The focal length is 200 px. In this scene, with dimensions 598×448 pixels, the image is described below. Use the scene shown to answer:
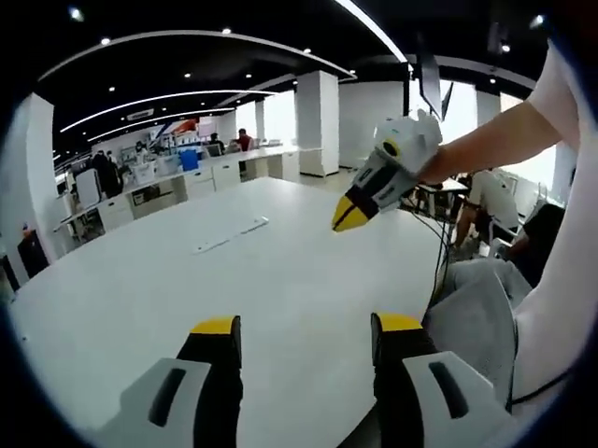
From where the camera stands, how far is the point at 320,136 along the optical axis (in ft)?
13.347

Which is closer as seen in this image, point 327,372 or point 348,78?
point 327,372

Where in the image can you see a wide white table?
(131, 280)

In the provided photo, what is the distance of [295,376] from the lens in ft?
0.768

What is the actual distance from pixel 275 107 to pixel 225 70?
7.189 ft

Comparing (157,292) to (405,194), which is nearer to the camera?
(405,194)

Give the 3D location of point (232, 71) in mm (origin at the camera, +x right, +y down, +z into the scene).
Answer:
(-1660, -3529, 3315)

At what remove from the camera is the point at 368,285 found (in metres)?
0.412

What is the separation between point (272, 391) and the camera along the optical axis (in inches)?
8.23

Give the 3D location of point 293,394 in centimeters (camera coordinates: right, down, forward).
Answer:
(-1.5, 24.4, 20.6)

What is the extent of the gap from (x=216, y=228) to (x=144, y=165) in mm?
1878

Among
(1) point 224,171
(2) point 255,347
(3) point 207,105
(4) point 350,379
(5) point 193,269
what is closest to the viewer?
(4) point 350,379

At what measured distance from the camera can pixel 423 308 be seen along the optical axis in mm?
329

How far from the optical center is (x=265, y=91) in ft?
16.397

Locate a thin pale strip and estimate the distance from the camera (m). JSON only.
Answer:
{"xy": [231, 235], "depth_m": 0.627}

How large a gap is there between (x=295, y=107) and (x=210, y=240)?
5.026 metres

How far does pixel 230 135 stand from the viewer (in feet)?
19.064

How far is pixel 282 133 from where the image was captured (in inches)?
205.00

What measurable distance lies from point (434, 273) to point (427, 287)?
6.7 cm
